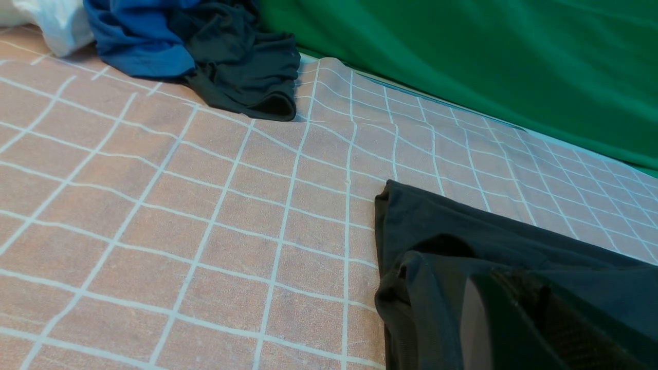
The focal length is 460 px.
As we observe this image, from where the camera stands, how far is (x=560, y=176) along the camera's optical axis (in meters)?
0.569

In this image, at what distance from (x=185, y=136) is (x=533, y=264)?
1.035ft

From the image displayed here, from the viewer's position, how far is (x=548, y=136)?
2.279 ft

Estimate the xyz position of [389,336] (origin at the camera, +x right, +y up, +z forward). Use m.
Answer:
(0.037, -0.091, 0.291)

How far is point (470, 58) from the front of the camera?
0.658 meters

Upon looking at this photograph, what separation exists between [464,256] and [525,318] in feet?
0.903

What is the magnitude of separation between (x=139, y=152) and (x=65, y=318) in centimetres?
16.4

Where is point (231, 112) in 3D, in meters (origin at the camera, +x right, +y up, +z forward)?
(-0.100, 0.079, 0.468)

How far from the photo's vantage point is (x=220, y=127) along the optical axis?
0.441 meters

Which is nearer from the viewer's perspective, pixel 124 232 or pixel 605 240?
pixel 124 232

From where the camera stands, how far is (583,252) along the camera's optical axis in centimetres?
43.5

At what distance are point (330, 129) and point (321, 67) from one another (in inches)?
6.54

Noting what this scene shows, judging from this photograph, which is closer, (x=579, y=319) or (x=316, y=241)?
(x=579, y=319)

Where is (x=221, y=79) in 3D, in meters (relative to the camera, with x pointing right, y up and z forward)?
(-0.118, 0.121, 0.503)

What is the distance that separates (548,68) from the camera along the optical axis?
2.170ft

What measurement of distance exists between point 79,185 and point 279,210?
0.142 metres

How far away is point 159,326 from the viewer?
25.4 centimetres

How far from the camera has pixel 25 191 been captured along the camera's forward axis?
0.307m

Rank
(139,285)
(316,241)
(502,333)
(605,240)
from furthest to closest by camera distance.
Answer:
(605,240) > (316,241) > (139,285) > (502,333)

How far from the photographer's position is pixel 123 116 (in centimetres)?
41.0

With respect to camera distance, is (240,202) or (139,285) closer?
(139,285)

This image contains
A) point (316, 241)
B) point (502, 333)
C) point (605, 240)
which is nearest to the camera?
point (502, 333)

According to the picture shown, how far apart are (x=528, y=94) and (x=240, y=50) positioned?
16.58 inches
